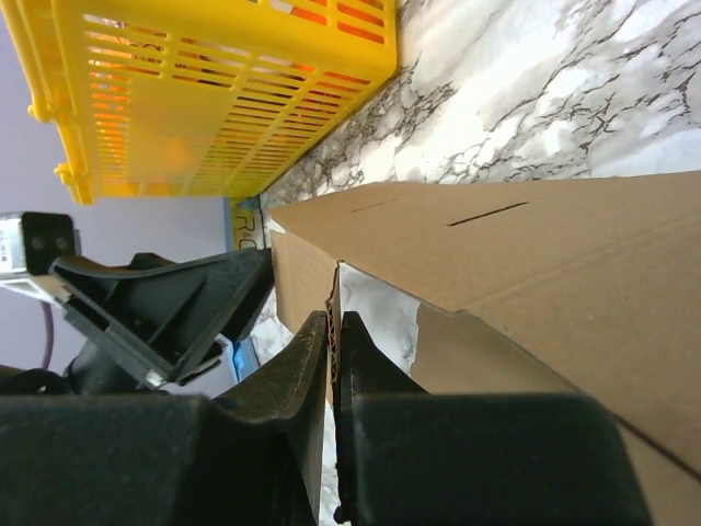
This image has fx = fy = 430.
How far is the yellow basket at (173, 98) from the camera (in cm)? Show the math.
Actual span ≈ 24.1 cm
Edges: (33, 101), (363, 101)
Span in pixels = 363 - 33 = 330 px
Distance from the camera = focal length × actual span / span in pixels = 430 × 24.1 / 330 = 31.4 cm
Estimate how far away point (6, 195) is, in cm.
62.5
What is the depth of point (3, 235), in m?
0.27
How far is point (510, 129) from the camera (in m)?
0.24
